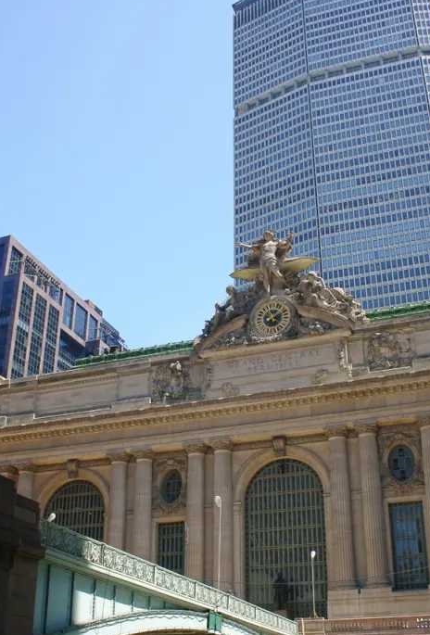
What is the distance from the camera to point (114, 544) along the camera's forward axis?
49.0 metres

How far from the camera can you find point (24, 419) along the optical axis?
5752cm

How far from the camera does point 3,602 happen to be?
1729 cm

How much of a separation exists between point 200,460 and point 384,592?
13614mm

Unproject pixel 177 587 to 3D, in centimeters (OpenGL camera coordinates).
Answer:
(-138, -991, -2976)

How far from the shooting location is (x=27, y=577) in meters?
18.5

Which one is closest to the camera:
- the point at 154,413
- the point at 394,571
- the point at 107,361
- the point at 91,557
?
the point at 91,557

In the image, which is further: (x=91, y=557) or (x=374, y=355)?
(x=374, y=355)

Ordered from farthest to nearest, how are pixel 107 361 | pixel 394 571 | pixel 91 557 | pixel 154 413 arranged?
pixel 107 361
pixel 154 413
pixel 394 571
pixel 91 557

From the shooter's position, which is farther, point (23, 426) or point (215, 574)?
point (23, 426)

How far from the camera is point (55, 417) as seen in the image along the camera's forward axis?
5588 centimetres

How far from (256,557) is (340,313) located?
50.9ft

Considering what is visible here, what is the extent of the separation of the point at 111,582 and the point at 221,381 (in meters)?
27.1

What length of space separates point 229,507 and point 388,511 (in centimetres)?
932

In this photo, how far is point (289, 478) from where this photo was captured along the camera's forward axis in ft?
159

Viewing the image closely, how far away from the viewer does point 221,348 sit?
172 feet

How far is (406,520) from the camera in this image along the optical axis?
44.8m

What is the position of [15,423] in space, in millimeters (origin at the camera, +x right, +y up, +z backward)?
(-14077, -7461, -57700)

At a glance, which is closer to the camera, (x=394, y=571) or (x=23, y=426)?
(x=394, y=571)

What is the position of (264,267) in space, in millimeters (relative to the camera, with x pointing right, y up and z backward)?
(3227, 3237, -53463)

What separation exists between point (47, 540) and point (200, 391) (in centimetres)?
3153

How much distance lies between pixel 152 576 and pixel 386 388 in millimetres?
22450

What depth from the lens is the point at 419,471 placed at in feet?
148
